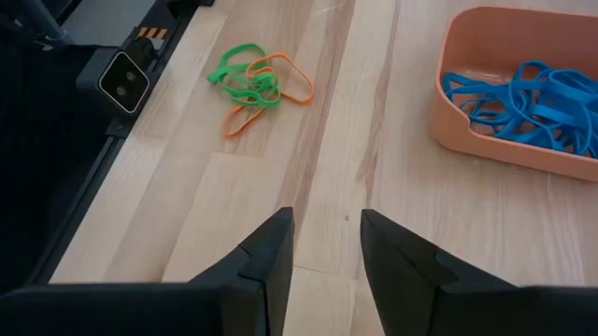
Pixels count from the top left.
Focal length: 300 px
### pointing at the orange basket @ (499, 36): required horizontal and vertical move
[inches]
5.7 inches right, 2.8 inches up.

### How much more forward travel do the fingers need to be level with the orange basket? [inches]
Approx. 6.3 inches.

